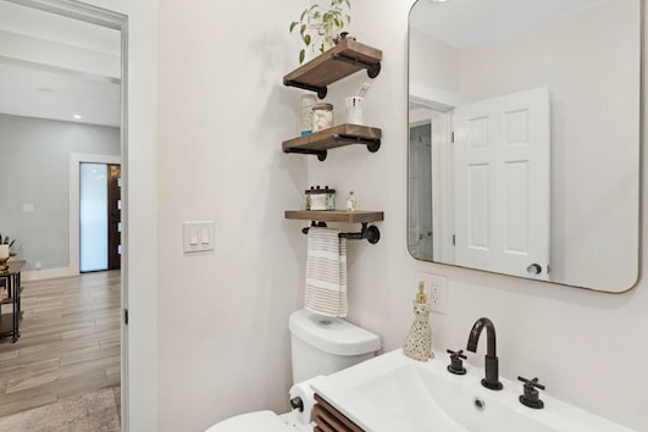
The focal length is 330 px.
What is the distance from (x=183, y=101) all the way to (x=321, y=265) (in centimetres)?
88

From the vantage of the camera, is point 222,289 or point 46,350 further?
point 46,350

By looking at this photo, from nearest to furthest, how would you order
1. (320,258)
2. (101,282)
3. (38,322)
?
(320,258) → (38,322) → (101,282)

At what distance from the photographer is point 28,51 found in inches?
92.9

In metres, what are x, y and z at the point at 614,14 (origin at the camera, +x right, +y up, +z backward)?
(0.65, 0.45, -0.80)

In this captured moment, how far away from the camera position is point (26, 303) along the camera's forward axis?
13.0 ft

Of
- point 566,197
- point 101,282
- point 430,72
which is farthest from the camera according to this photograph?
point 101,282

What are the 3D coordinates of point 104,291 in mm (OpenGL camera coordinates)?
(-3248, -1112, -4657)

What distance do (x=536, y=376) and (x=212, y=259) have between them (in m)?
1.19

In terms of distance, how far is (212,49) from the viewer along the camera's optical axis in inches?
55.0

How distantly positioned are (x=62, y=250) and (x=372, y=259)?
5985mm

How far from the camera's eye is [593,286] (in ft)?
2.67

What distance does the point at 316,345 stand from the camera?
1306 millimetres

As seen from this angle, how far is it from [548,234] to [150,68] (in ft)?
4.67

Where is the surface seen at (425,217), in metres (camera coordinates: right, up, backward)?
(0.36, -0.01, -1.20)

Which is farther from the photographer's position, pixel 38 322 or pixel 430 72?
pixel 38 322

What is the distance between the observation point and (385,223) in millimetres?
1351

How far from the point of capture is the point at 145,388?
1211 mm

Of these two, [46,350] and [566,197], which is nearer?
[566,197]

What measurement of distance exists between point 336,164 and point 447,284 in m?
0.74

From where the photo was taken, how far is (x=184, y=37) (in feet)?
4.37

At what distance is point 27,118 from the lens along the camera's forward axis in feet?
16.0

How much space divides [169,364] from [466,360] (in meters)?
1.11
